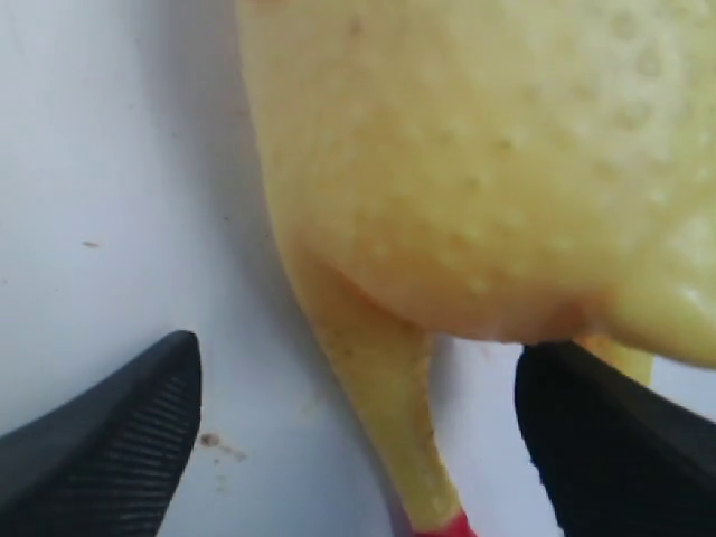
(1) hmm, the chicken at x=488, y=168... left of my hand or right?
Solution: Right!
